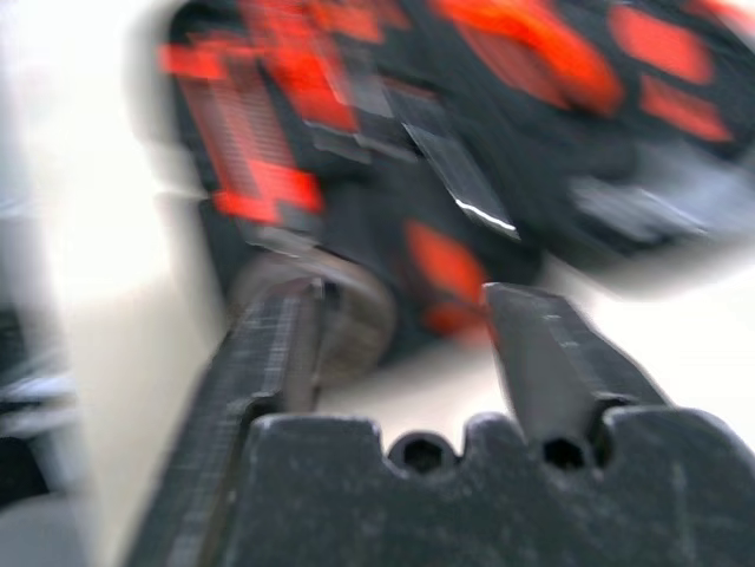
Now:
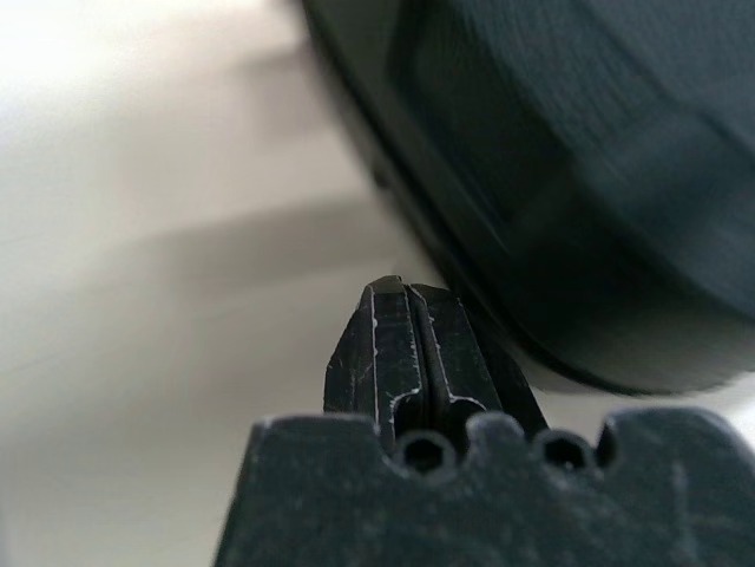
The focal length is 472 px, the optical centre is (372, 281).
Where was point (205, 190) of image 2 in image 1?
[204, 343]
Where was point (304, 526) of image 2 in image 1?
on the gripper
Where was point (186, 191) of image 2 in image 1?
[194, 344]
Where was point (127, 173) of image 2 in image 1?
[163, 334]
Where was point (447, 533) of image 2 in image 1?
on the gripper
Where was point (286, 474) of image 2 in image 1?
on the gripper
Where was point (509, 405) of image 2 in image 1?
on the gripper
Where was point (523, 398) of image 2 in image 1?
on the gripper
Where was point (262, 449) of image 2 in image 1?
on the gripper
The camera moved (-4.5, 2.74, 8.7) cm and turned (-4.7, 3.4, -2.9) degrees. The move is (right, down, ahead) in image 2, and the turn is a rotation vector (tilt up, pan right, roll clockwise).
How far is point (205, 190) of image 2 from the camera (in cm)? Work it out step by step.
Match in image 1: (204, 343)
Lens distortion: small
With the camera's turn undone = (204, 343) rotated by (4.7, -3.4, 2.9) degrees = (171, 296)
Disparity in y = 296 - 190 = 106 px
Pixels from centre = 296 - 281 = 15 px
Depth = (focal length × move down - pixels from centre × move ahead) / disparity = (472 × 2.74 - 15 × 8.7) / 106 = (1293.28 - 130.5) / 106 = 1162.78 / 106 = 11.0 cm
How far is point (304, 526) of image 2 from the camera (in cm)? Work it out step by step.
Match in image 1: it moves with the camera, so can't triangulate
Depth by eye ≈ 4.8 cm
